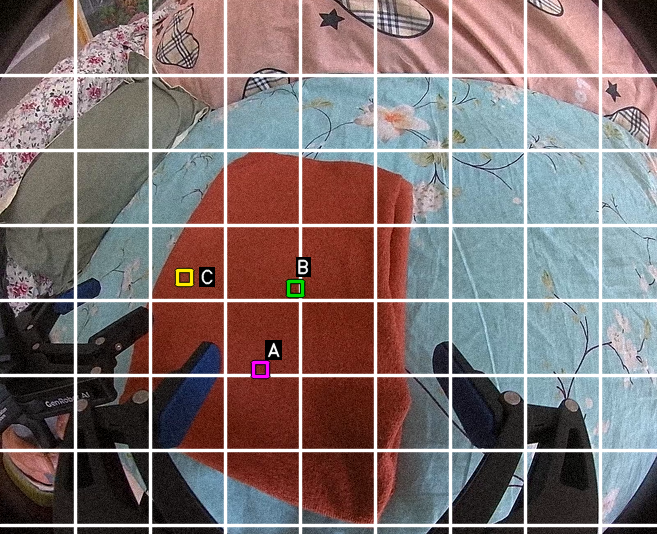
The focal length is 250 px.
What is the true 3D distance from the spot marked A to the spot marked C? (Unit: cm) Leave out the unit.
11.1

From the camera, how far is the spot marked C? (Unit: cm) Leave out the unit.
19.7

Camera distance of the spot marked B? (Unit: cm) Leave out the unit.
17.2

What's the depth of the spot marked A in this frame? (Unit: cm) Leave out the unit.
14.9

